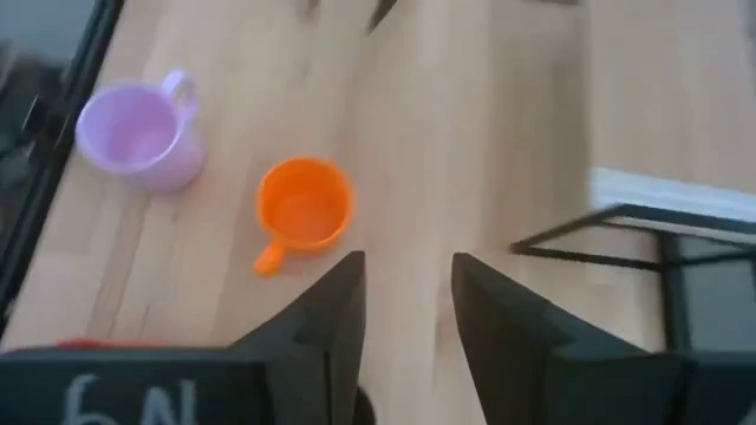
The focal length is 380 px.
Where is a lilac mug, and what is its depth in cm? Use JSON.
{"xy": [137, 142], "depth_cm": 39.6}
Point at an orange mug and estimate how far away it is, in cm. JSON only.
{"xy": [302, 193], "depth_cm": 42.8}
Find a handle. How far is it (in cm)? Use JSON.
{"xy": [177, 83], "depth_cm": 36.5}
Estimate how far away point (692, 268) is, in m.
0.48
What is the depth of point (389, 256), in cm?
43.1
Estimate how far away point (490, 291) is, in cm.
8.1
